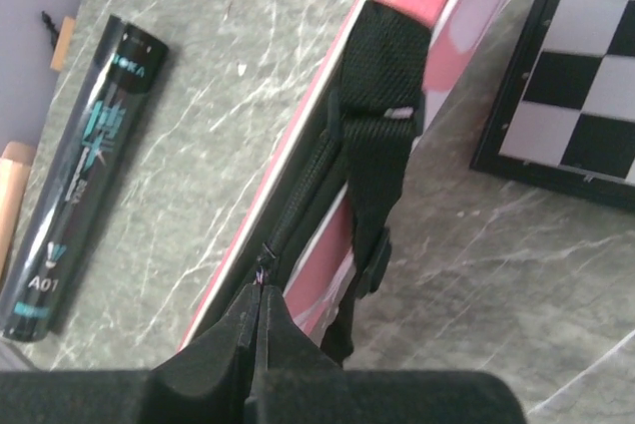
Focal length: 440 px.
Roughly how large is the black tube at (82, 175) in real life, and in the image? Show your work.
Real size ≈ 38.6 cm
Edge pixels: (16, 340), (141, 30)
Size in the image = √((141 - 16)² + (340 - 30)²) = 334 px
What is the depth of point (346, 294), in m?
0.183
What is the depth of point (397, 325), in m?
0.336
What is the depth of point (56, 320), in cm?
56.0
